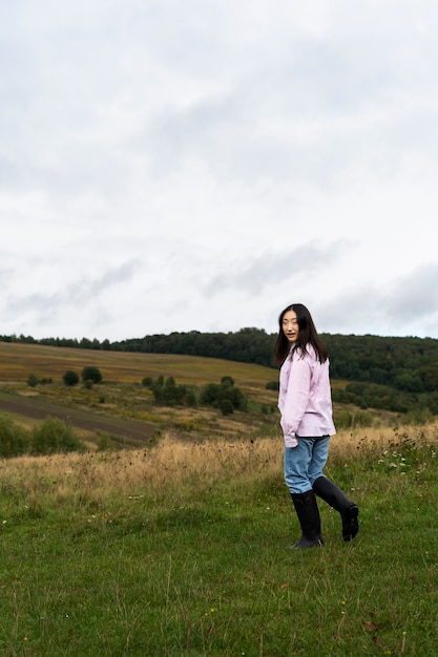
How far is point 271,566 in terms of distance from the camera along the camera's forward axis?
5.13m

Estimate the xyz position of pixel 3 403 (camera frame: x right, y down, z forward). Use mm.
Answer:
(-22997, 8021, 61406)

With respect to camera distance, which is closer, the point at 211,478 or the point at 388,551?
the point at 388,551

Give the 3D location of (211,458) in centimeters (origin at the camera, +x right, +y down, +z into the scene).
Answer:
(-14, 245, 1087)

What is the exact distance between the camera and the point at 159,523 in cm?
733

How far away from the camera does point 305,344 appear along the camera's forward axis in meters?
5.80

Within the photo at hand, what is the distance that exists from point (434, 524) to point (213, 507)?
292 cm

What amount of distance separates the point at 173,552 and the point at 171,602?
5.61ft

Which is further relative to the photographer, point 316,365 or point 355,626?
point 316,365

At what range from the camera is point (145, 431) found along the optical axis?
5475 centimetres

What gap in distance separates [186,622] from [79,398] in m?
72.6

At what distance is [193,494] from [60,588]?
141 inches

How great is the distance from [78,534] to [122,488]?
6.26 feet

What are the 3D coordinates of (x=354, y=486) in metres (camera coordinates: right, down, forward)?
(1.97, 2.30, 8.36)

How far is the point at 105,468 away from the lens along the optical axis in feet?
35.1

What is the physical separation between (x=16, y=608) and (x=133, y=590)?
36.2 inches

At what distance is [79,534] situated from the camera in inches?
288

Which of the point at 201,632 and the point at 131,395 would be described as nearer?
the point at 201,632

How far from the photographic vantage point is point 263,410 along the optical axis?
73.2 meters

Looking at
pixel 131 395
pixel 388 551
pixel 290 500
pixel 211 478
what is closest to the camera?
pixel 388 551

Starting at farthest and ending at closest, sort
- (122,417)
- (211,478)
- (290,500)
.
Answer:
1. (122,417)
2. (211,478)
3. (290,500)

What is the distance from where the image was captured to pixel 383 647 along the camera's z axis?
3379 millimetres

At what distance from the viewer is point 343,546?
556 cm
